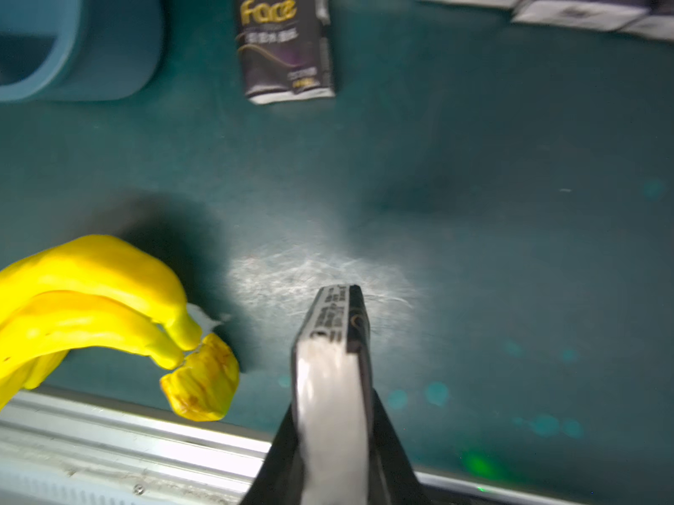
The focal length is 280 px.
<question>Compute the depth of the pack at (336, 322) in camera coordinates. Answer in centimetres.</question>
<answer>7.5 centimetres</answer>
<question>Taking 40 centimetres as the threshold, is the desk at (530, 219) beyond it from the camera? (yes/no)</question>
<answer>No</answer>
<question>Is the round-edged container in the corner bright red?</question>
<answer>No, the container in the corner is blue.</answer>
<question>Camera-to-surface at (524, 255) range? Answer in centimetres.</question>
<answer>17.9 centimetres</answer>
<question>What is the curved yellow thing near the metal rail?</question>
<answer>It looks like a bunch of bananas, possibly artificial ones.</answer>
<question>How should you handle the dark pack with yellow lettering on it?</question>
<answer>Grip it gently across its narrow sides so that you don't crush the soft-looking pack.</answer>
